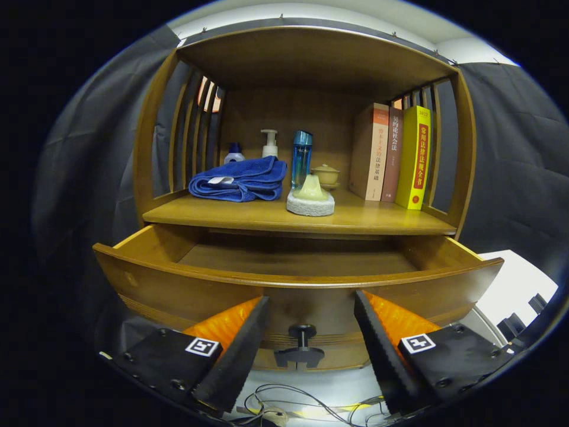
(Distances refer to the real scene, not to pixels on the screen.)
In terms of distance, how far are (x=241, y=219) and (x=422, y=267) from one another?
0.37 metres

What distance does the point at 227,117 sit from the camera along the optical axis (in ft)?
1.81

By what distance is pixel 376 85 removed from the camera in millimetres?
396

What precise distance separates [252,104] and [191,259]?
0.55m

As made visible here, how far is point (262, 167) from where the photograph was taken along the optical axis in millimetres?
404

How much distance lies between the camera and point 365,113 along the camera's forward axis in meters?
0.42

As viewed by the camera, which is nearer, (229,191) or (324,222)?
(324,222)

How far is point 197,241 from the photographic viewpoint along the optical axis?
45.0cm

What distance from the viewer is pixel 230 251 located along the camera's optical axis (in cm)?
42.0

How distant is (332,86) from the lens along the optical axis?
47.9 cm

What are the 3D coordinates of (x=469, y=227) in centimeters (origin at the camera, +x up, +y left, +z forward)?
(-8.3, -112.9, 78.5)

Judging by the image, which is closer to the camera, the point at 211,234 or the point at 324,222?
the point at 324,222

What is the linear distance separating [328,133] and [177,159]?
0.44m

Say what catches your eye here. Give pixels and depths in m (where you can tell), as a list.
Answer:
- dark knob (303, 337)
- drawer (296, 284)
- counter (397, 221): 0.283 m
- blue towel (238, 178): 0.376 m

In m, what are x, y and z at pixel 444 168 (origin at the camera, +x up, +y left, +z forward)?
(0.290, -0.830, 0.742)

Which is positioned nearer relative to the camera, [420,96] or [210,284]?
[210,284]

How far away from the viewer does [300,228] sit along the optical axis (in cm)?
26.3

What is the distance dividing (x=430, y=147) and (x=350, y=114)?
30.9 cm
